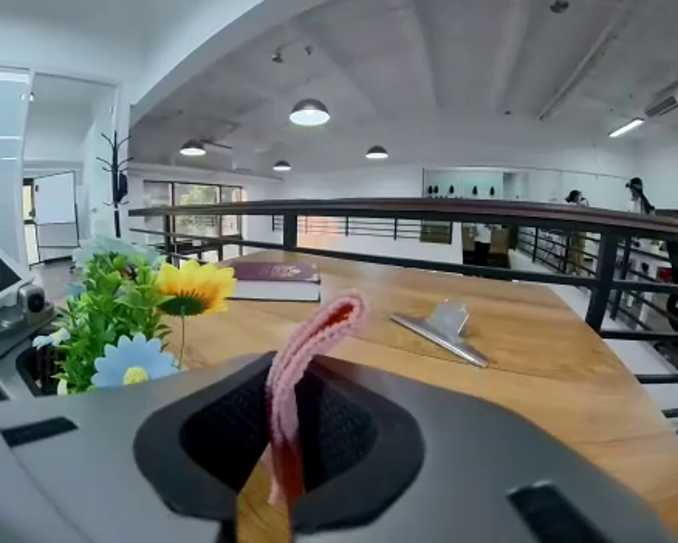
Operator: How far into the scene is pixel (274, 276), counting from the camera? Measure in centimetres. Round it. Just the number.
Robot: 49
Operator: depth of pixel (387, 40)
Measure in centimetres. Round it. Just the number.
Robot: 257
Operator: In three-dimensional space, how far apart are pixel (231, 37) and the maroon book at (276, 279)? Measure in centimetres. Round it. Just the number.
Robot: 165
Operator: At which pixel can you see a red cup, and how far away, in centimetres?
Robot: not found
